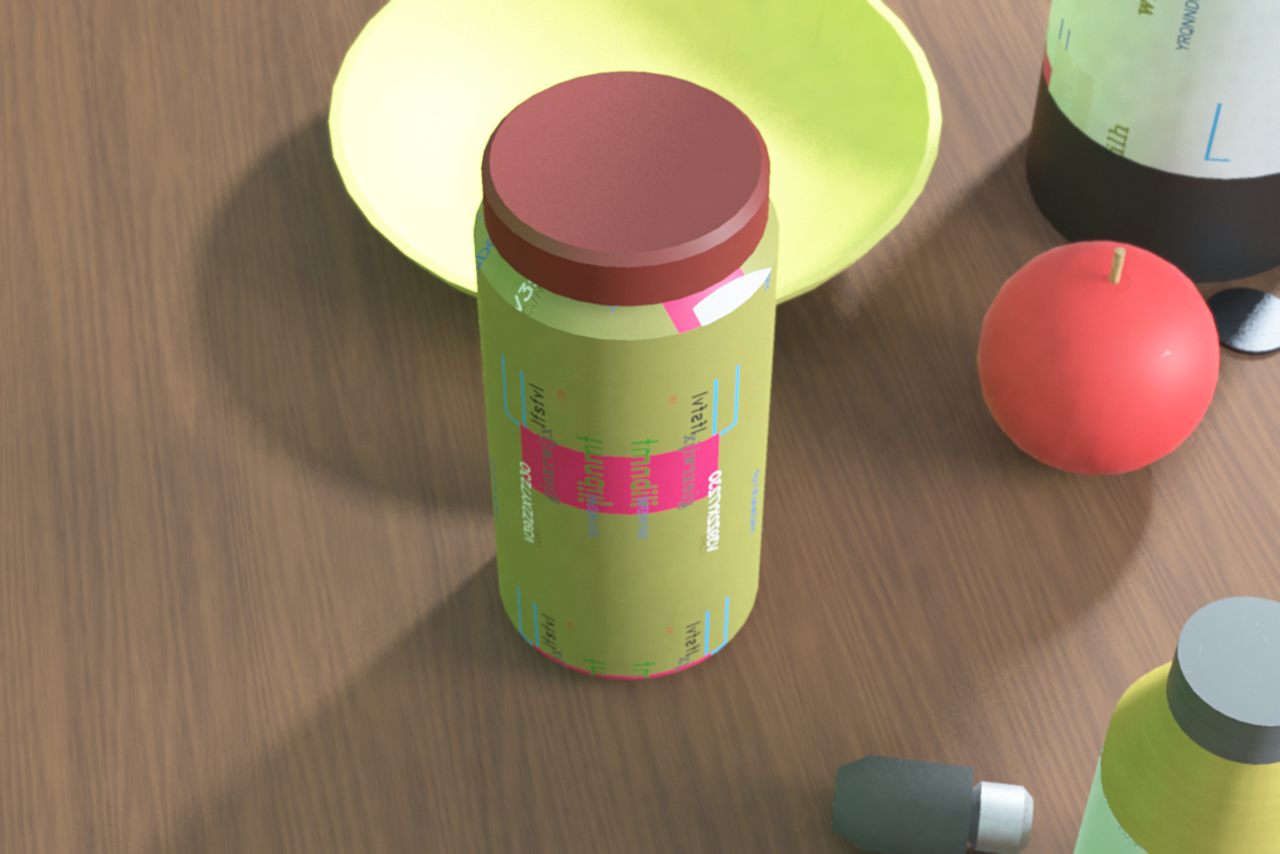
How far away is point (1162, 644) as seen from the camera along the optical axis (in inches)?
22.08

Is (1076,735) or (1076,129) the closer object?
(1076,735)

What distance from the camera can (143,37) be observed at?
717 millimetres

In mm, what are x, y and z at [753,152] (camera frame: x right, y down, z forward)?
(23, -56, 466)

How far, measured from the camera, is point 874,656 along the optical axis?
0.558m

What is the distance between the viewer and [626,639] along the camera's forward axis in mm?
535

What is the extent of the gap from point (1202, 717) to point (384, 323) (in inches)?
11.20

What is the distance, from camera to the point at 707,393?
478 mm

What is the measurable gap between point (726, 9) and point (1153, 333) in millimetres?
201

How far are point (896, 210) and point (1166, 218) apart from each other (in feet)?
0.255

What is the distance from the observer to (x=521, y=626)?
1.813ft

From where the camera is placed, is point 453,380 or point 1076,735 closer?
point 1076,735

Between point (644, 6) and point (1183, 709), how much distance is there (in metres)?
0.342

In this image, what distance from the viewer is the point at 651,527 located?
1.654 feet

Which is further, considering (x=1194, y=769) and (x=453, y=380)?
(x=453, y=380)

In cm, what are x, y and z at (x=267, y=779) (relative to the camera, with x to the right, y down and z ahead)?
(-8.8, 8.3, 53.5)

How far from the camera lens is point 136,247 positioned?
0.654m
